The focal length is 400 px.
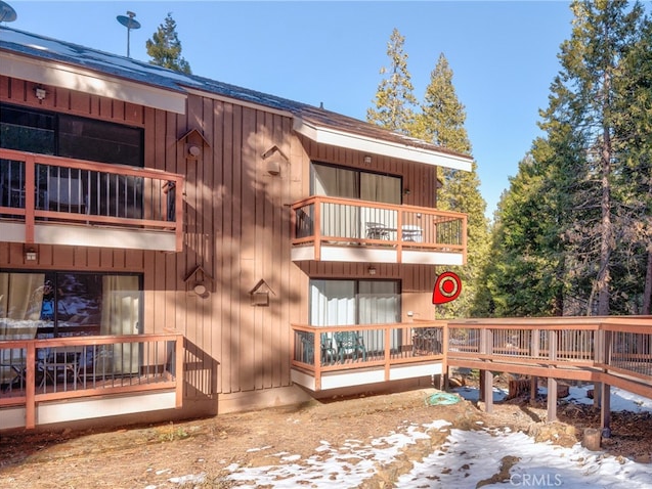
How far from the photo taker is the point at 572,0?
17280mm

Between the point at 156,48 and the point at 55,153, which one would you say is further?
the point at 156,48

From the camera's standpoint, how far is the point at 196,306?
27.0 ft

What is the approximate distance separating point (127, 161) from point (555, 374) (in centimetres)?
1024

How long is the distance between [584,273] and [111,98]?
17.7m

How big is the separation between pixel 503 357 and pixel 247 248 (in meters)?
6.97

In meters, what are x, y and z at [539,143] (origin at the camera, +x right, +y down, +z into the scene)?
(10.40, -4.90, 19.36)

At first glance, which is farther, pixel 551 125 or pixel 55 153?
pixel 551 125

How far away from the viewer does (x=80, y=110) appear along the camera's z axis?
23.9ft

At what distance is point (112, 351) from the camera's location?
23.4 ft

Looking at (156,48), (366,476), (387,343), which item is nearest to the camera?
(366,476)

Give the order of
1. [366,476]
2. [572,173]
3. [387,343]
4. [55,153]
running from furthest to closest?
[572,173], [387,343], [55,153], [366,476]

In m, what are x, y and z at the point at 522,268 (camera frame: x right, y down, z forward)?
(9.19, 1.12, 18.63)

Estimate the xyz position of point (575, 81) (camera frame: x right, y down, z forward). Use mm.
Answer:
(10554, -6899, 16827)

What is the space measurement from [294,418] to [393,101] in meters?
20.8

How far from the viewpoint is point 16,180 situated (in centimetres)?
671

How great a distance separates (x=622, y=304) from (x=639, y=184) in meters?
5.46

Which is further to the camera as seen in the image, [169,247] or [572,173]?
[572,173]

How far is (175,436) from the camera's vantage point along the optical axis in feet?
24.2

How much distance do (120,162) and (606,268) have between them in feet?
55.3

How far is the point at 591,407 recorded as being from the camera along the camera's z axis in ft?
35.0

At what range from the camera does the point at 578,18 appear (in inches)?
678

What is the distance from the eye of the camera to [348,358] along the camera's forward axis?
30.2ft
